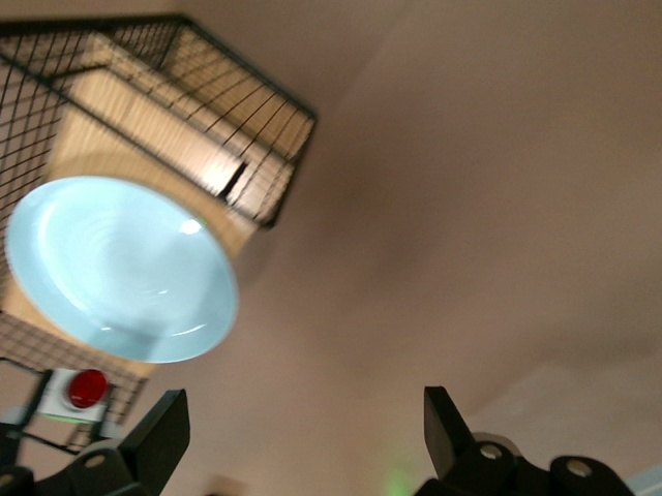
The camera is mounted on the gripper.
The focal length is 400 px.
camera to the plate seen at (x=115, y=269) distance pls
No need to be exact. 34 cm
Quick one: depth of the surface at (x=378, y=353)? No need to be exact. 60 cm
Estimate the distance between the camera and the surface at (x=508, y=100). No need to be exact. 40 cm
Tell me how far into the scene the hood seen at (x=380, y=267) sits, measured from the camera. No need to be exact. no hood visible
